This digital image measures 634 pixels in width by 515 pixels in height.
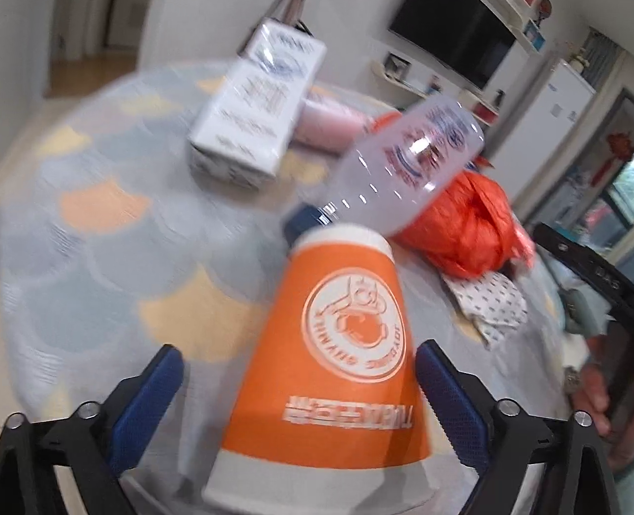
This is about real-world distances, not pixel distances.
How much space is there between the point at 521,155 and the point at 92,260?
118.99 inches

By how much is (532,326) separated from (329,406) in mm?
283

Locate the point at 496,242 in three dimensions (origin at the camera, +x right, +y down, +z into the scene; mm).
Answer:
(139, -12, 204)

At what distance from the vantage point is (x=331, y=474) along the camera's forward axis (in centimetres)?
7.5

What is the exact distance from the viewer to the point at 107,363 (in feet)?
0.348

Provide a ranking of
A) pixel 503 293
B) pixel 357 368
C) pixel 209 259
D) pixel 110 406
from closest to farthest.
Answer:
1. pixel 110 406
2. pixel 357 368
3. pixel 209 259
4. pixel 503 293

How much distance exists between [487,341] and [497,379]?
3.2cm

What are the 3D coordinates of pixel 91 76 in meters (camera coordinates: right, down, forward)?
(-1.728, -1.443, 1.540)

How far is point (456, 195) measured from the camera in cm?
21.1

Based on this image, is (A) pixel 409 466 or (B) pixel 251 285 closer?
(A) pixel 409 466

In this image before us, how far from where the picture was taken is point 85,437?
4.7 cm

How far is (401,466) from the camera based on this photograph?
8.1cm

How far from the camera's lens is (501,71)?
1846mm

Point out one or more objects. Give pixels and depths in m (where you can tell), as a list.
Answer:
- clear plastic bottle (403, 169)
- white carton (256, 105): 0.179 m
- orange paper cup (335, 361): 0.099 m
- round table (113, 233): 0.144 m
- orange plastic bag (472, 228): 0.203 m

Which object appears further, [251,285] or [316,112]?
[316,112]

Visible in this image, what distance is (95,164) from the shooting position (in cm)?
16.6

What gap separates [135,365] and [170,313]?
0.104 feet

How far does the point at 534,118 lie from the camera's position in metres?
1.940
